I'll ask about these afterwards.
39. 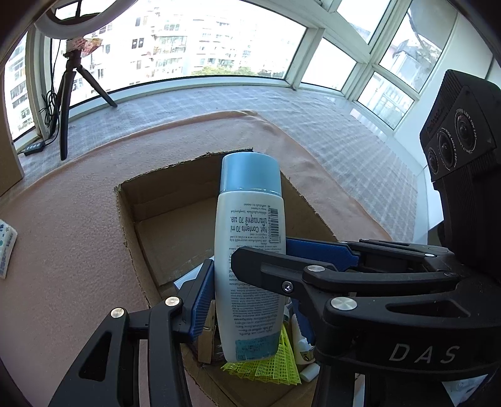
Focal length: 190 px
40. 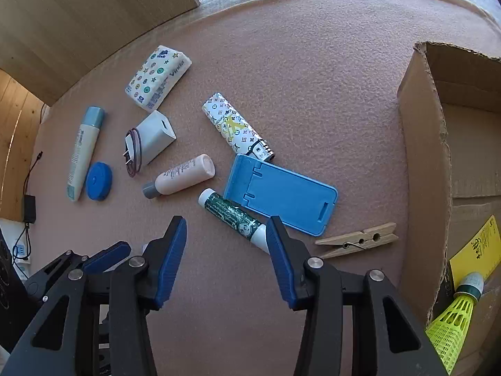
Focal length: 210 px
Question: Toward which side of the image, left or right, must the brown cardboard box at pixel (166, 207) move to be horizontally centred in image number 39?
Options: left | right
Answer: right

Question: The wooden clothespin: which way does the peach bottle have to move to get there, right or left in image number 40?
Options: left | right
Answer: right

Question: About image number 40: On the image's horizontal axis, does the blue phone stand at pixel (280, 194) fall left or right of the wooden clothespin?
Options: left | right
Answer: left

